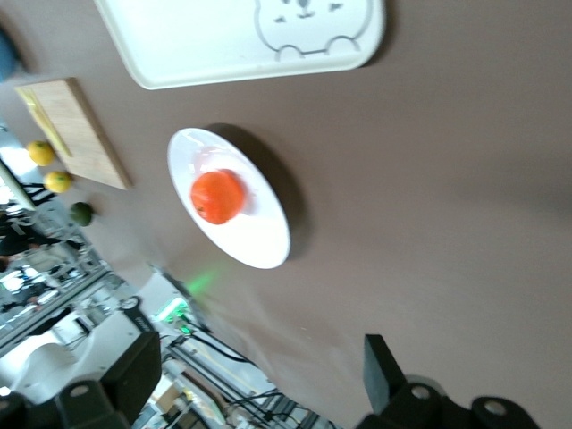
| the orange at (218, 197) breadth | 7.0 cm |
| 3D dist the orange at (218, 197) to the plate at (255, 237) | 9.2 cm |
